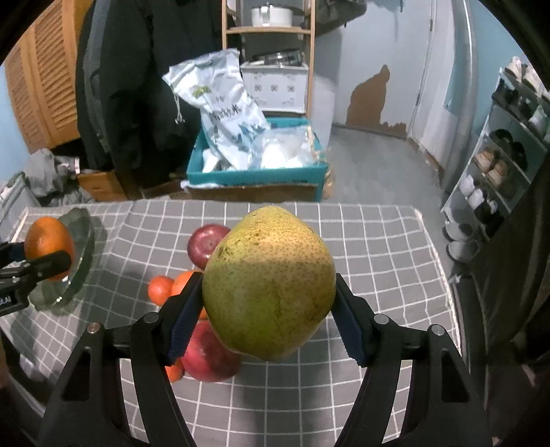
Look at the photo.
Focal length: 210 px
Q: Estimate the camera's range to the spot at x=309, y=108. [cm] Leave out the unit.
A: 64.3
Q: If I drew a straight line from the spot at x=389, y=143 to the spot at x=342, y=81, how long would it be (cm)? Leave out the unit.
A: 58.0
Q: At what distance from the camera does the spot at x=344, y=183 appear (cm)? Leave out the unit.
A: 102.6
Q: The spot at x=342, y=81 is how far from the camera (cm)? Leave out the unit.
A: 117.6
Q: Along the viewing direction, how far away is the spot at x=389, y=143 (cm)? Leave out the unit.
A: 134.4
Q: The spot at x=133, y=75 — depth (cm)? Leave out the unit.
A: 38.0
